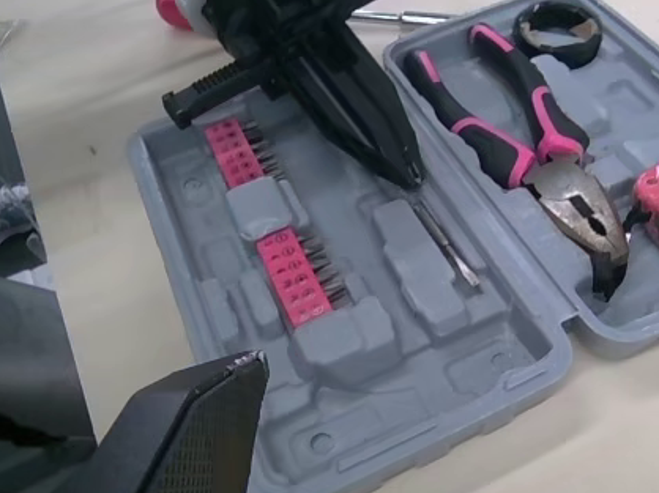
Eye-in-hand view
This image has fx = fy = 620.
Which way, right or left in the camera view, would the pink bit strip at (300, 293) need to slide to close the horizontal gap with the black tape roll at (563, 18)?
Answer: right
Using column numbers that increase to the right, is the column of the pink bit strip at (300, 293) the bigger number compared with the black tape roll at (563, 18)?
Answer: no
